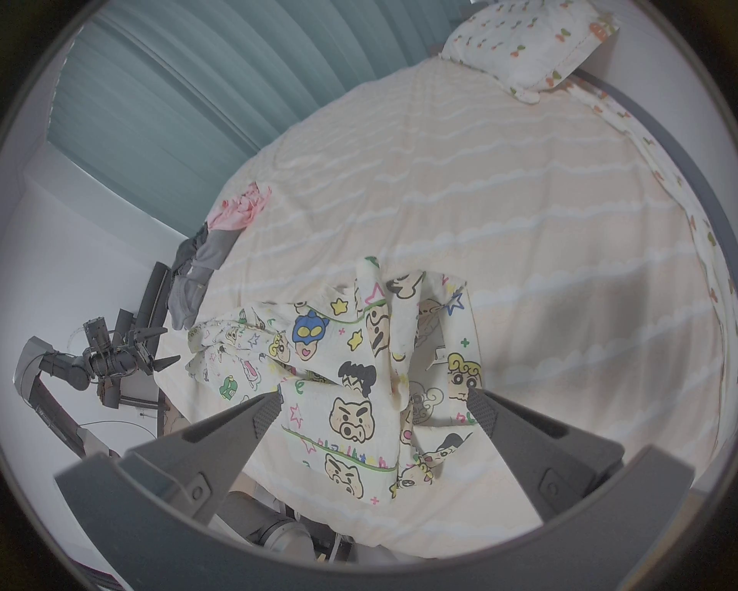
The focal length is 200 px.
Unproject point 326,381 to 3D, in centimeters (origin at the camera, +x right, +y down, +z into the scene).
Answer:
(-5.0, 10.1, 22.2)

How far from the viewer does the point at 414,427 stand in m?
0.145

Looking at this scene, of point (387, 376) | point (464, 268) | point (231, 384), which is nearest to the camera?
point (387, 376)

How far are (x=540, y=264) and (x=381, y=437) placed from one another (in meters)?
0.216

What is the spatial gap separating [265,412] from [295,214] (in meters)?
0.409

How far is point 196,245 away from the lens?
0.676 metres

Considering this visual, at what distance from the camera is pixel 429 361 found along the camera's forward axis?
182 mm

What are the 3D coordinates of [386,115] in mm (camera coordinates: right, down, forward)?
(46, -472, 411)

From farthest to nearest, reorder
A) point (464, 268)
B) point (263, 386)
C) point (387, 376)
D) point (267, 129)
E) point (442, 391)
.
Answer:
point (267, 129)
point (263, 386)
point (464, 268)
point (442, 391)
point (387, 376)

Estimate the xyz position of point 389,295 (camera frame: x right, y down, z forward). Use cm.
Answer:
(1.7, 0.0, 16.0)

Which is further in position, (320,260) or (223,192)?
(223,192)

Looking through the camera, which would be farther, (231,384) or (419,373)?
(231,384)

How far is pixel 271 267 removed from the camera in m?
0.367

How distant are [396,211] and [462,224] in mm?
94

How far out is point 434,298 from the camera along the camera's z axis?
0.588 ft

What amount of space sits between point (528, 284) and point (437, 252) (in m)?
0.102

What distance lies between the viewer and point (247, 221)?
0.529 m

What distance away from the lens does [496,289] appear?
0.173 m

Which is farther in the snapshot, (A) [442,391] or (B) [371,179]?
(B) [371,179]

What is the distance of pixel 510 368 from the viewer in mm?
144

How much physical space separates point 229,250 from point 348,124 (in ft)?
1.780

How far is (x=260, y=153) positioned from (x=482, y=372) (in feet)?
4.896

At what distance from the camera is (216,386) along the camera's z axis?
11.75 inches
